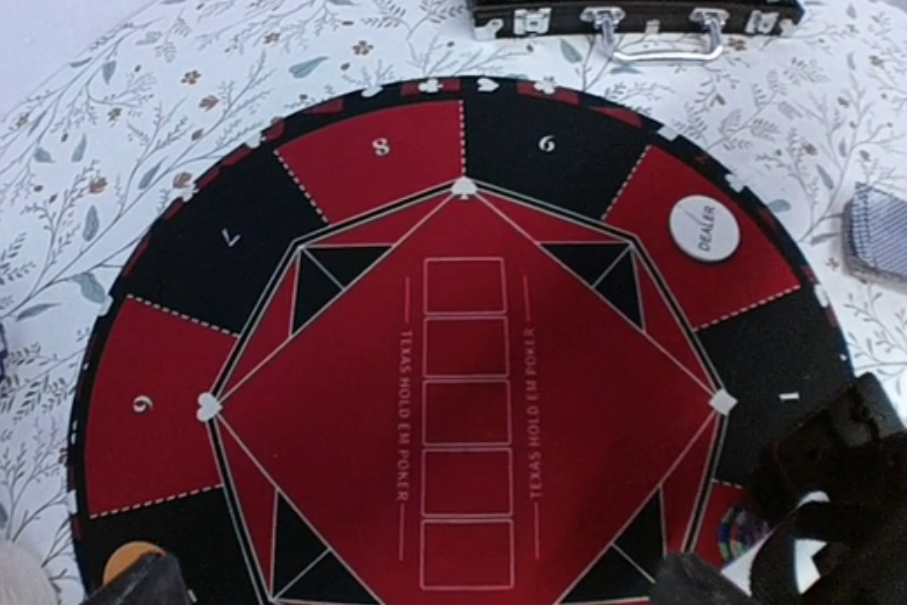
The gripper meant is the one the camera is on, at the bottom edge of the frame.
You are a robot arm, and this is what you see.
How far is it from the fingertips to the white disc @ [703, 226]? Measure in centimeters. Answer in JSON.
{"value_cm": 32.2}
